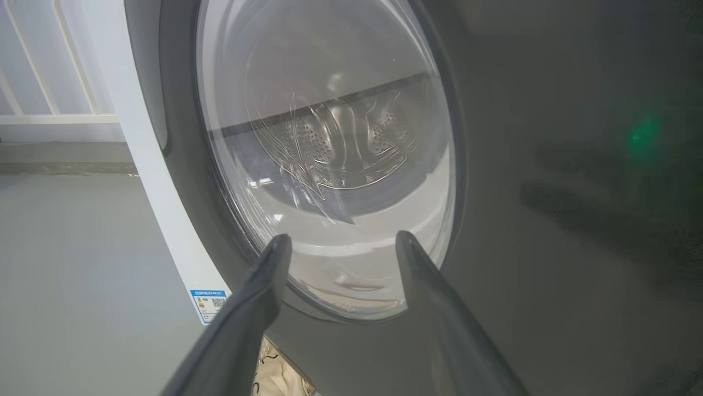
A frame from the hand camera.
[request] From the camera, how far is the blue label sticker at column 211, row 303?
[reply] approximately 20.9 inches
[request] Checking: how far is the point at column 113, row 260 from my camera right now?
[reply] approximately 28.4 inches
[request] Judging by depth only, is the point at column 68, row 170 nearer to the viewer than the point at column 68, row 330?
[reply] no
[request] Does the gap between the lens and the point at column 74, row 104 exceed 80 inches?
[reply] no
[request] What depth would a depth sensor at the camera report for the point at column 120, row 66?
[reply] approximately 12.1 inches
